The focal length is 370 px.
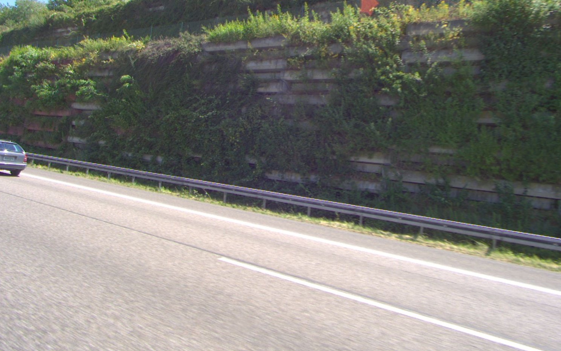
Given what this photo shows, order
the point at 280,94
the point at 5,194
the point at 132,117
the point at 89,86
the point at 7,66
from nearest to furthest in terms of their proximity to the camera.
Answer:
the point at 5,194 → the point at 280,94 → the point at 132,117 → the point at 89,86 → the point at 7,66

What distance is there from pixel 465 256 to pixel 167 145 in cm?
1661

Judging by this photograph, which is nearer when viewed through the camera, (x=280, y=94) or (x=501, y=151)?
(x=501, y=151)

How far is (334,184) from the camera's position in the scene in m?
16.4

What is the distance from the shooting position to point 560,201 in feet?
41.8

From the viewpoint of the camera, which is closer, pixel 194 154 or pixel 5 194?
pixel 5 194

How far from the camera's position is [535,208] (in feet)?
43.6

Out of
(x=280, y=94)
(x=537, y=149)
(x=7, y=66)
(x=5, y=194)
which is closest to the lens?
(x=5, y=194)

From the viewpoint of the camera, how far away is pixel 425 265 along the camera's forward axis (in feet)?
26.1

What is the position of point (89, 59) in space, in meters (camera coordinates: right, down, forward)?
(-14.00, -8.18, 26.85)

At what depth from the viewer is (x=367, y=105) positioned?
16.1 metres

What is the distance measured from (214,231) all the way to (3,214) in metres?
4.33

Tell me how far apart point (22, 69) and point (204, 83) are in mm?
20226

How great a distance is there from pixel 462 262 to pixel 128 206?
9.21 m

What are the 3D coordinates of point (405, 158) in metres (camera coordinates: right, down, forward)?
(5.22, -0.68, 15.59)

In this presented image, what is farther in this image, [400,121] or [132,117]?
[132,117]

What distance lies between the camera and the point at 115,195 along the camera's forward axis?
45.2 ft

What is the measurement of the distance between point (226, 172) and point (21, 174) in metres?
8.97

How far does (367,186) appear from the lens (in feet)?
51.5

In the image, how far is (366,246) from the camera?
949 centimetres

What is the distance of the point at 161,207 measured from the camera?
1203 cm

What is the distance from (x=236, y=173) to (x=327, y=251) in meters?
11.1

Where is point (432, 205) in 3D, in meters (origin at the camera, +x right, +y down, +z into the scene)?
(5.75, 1.09, 14.17)
